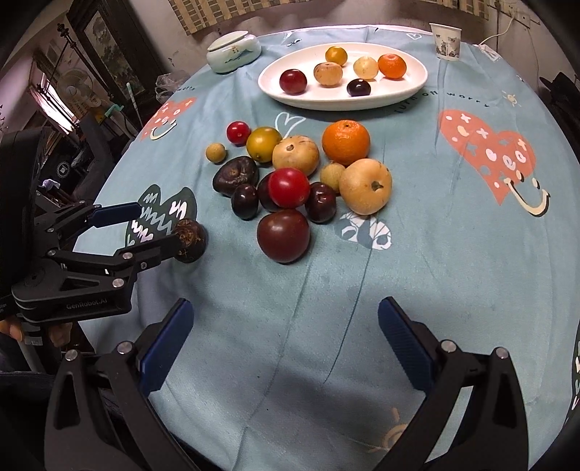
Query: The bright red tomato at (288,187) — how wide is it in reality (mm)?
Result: 30 mm
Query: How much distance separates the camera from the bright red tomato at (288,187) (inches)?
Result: 6.0 in
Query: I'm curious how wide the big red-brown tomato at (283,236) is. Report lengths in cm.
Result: 3.9 cm
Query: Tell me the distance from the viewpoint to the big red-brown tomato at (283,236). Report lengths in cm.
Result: 15.2 cm
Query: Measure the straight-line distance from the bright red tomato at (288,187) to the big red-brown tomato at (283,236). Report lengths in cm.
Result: 3.4 cm
